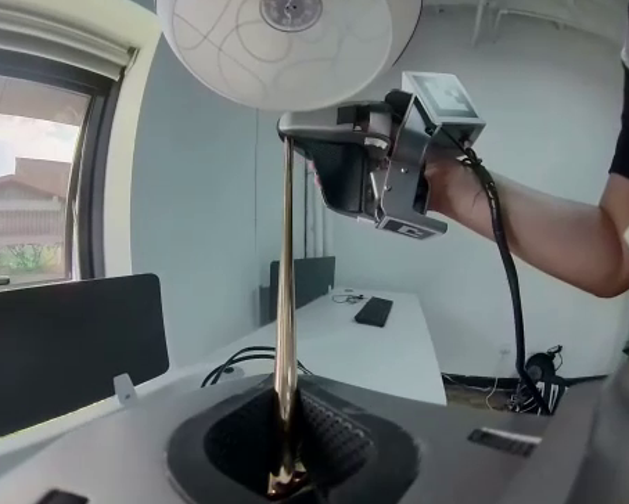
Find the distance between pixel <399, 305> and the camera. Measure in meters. 1.104
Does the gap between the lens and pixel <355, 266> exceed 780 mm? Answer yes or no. Yes
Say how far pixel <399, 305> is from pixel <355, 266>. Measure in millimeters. 487
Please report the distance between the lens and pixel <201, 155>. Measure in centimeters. 56.5
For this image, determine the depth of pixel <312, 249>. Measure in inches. 52.0
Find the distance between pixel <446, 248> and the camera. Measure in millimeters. 1403
